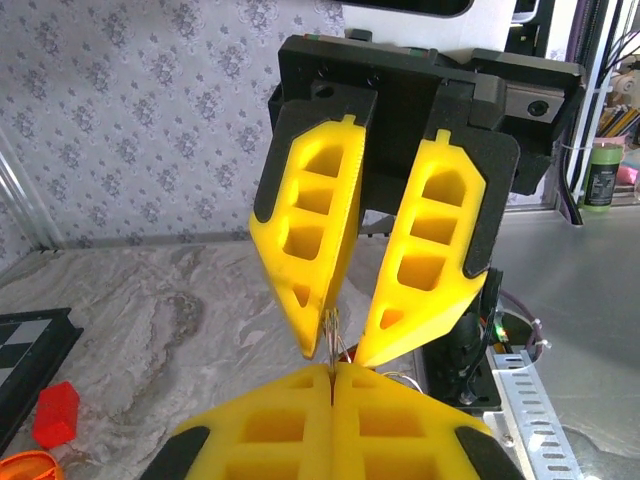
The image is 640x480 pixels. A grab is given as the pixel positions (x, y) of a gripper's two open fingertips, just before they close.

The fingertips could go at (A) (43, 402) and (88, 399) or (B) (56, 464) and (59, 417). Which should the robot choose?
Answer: A

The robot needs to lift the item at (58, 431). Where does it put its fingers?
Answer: [[28, 423], [92, 415]]

